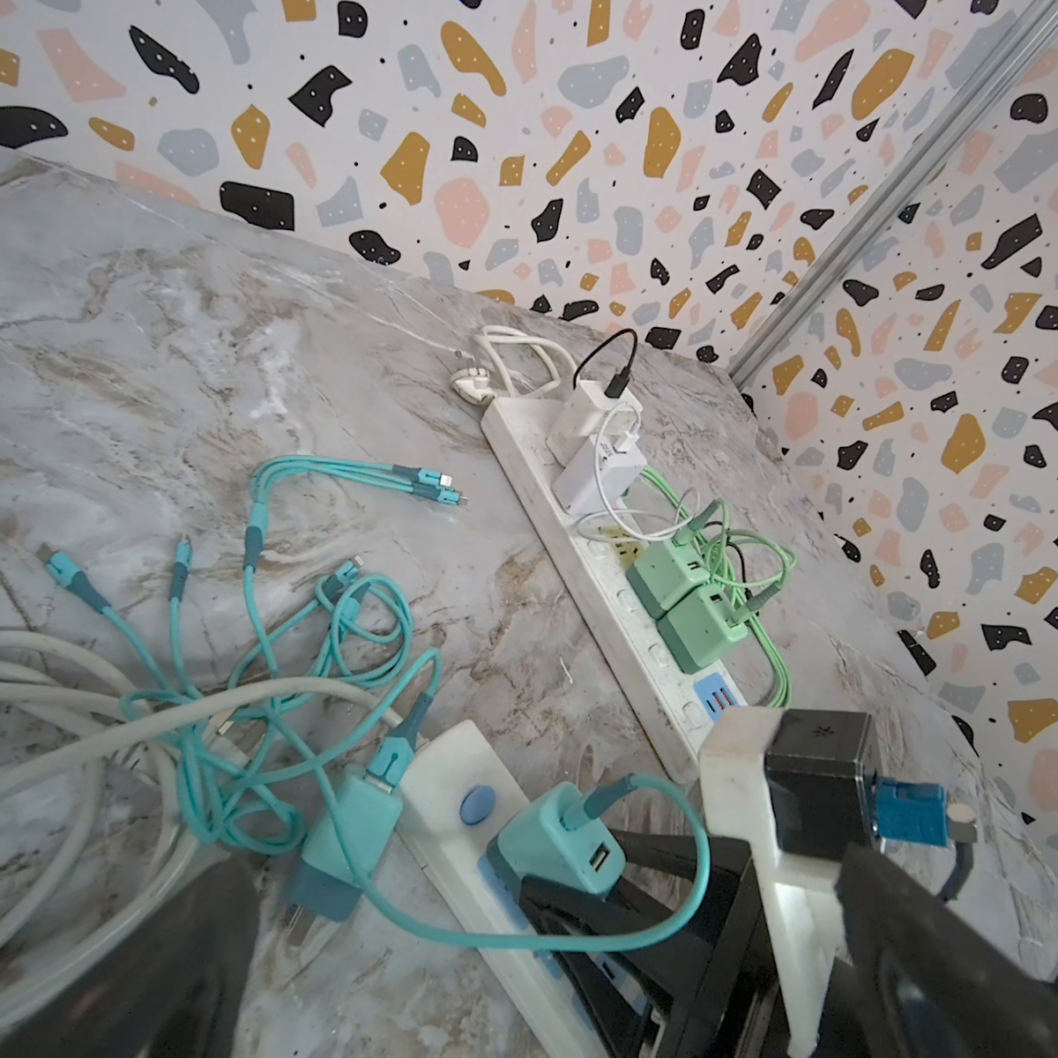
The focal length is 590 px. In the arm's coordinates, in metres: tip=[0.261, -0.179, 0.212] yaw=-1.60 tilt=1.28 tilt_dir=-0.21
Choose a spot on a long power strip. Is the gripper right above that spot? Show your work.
Long power strip: pixel (676, 699)
Going straight down, the gripper lands at: (276, 1037)
Gap right in the picture: about 0.192 m
Gap up in the picture: about 0.171 m
Picture right, in the arm's axes = (cos(yaw), sin(yaw)) = (cos(-1.60), sin(-1.60)) = (-0.029, -1.000)
Picture up, in the arm's axes = (-sin(yaw), cos(yaw)) = (1.000, -0.029)
Move = gap right * picture right + gap up * picture up = 0.192 * (-0.029, -1.000) + 0.171 * (1.000, -0.029) = (0.165, -0.197) m
Target = tip + move = (0.261, -0.179) + (0.165, -0.197) = (0.426, -0.376) m
Length of the move = sqrt(0.165^2 + (-0.197)^2) = 0.257 m
Lined up (within 0.02 m)? 0.257 >= 0.02, so no
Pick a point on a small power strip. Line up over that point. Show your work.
Small power strip: pixel (458, 762)
Going straight down, the gripper lands at: (276, 1037)
Gap right in the picture: about 0.048 m
Gap up in the picture: about 0.098 m
Picture right, in the arm's axes = (cos(yaw), sin(yaw)) = (cos(-1.60), sin(-1.60)) = (-0.029, -1.000)
Picture up, in the arm's axes = (-sin(yaw), cos(yaw)) = (1.000, -0.029)
Move = gap right * picture right + gap up * picture up = 0.048 * (-0.029, -1.000) + 0.098 * (1.000, -0.029) = (0.097, -0.051) m
Target = tip + move = (0.261, -0.179) + (0.097, -0.051) = (0.358, -0.230) m
Length of the move = sqrt(0.097^2 + (-0.051)^2) = 0.110 m
Lined up before the move (within 0.02 m)? 0.110 >= 0.02, so no
